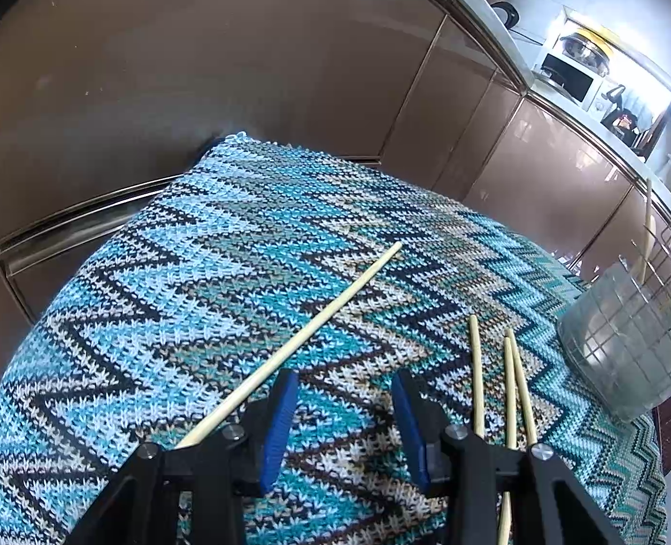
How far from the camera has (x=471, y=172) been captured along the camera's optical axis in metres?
0.838

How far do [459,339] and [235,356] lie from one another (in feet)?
0.425

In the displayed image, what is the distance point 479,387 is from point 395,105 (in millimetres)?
428

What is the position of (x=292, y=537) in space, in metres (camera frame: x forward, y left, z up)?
(0.073, 0.017, -0.093)

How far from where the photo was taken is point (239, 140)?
0.883 ft

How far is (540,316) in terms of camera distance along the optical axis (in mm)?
221

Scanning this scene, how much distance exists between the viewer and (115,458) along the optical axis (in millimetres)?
71

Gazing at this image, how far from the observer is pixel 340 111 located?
356 millimetres

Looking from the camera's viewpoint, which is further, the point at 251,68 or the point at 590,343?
the point at 251,68

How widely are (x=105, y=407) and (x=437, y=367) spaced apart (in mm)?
163

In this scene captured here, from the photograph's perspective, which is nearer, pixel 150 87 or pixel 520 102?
pixel 150 87

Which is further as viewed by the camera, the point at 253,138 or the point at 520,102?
the point at 520,102

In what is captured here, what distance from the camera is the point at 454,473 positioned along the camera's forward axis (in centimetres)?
6.0

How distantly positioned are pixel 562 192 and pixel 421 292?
0.867m

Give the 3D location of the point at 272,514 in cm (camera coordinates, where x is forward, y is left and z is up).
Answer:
(7.8, 2.4, -8.6)

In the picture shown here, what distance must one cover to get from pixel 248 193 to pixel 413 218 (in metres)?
0.143

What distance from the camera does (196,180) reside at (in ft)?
0.682

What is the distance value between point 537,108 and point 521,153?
0.174 meters

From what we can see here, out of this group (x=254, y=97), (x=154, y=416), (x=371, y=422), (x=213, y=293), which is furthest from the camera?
(x=254, y=97)

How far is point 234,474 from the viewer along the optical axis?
60mm

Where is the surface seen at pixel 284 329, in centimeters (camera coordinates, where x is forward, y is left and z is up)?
(14.0, 2.5, -2.7)

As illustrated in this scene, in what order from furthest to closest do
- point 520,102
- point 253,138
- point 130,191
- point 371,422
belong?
point 520,102 → point 253,138 → point 130,191 → point 371,422

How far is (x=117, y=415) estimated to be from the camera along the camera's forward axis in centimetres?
8.3
